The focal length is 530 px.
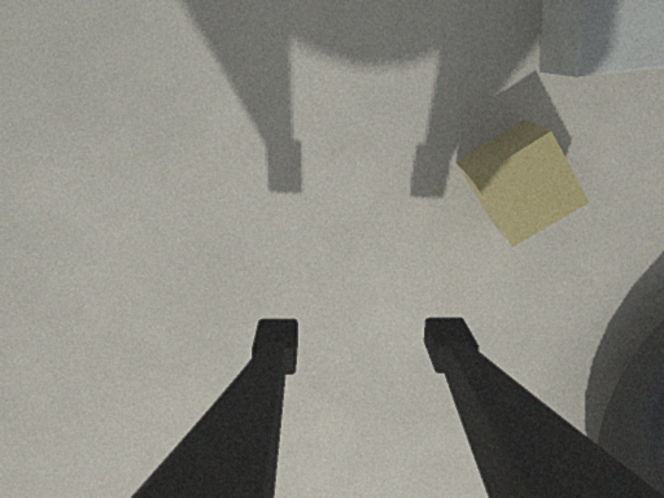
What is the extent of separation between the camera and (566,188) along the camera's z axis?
0.466ft

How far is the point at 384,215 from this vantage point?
17.0 cm

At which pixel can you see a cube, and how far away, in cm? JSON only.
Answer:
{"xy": [523, 180], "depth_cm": 14.2}

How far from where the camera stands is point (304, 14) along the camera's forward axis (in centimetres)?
15.0

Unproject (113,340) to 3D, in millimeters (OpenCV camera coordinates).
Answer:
(-78, 33, 189)

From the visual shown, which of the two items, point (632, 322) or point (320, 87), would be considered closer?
point (320, 87)

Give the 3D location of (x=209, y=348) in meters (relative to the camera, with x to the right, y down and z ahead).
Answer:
(-0.044, 0.035, 0.189)

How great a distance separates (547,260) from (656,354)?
1.73 inches

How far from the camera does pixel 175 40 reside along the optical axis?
15.3 centimetres

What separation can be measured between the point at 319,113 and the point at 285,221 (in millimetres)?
36

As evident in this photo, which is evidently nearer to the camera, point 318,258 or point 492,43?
point 492,43

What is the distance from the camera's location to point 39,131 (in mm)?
163

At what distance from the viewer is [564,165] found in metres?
0.14

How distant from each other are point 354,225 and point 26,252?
11.0 centimetres

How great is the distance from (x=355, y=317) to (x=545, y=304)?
0.06 meters

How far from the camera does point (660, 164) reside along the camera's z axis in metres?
0.16

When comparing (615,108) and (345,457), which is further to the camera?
(345,457)

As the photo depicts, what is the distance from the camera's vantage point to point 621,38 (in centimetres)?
12.5
